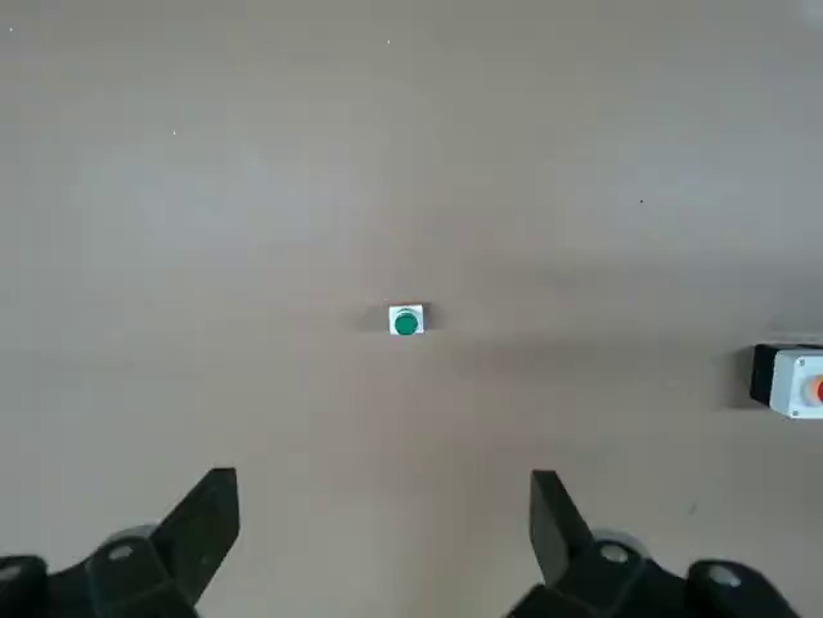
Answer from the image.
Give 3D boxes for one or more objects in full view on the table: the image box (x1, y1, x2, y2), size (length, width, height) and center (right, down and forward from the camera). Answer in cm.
1. white cube with green circle: [388, 304, 426, 336], [3.5, 2.5, 6.2], [-0.5, 0.9, 55.8] cm

